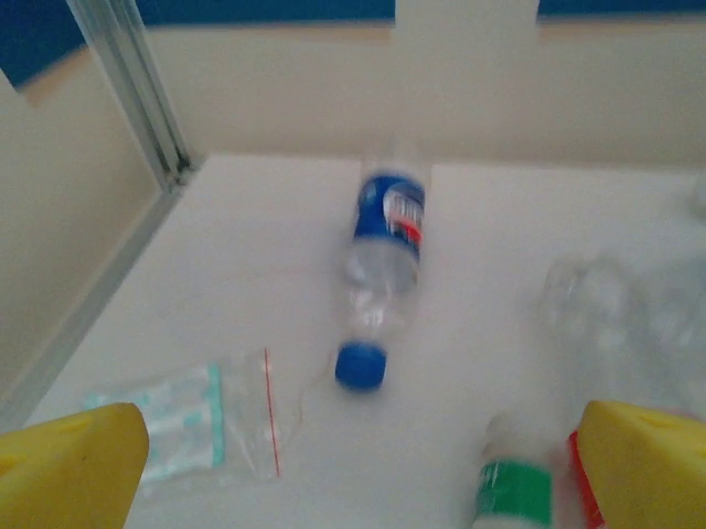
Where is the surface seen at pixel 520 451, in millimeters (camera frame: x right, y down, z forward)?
(85, 96, 221)

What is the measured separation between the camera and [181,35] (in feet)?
1.420

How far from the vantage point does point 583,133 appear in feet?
1.455

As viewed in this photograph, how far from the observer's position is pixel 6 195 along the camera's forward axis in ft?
1.102

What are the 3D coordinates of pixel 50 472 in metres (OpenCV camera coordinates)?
(-0.048, 0.033, 0.068)

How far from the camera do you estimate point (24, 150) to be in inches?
13.76

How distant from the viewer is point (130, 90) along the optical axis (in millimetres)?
453

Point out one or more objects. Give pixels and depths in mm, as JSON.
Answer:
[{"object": "blue-labelled bottle", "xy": [388, 237], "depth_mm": 308}]

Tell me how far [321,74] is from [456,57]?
134 mm

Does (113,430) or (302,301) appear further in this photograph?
(302,301)

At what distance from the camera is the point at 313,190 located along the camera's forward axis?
44.1 centimetres

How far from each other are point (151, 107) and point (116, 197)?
0.354ft

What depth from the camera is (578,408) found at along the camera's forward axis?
267 mm

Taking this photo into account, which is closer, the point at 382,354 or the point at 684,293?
the point at 382,354

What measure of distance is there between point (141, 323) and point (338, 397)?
168 mm

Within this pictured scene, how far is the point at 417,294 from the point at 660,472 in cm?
26.9

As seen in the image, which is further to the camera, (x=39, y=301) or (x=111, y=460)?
(x=39, y=301)

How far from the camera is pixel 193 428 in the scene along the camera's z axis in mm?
271
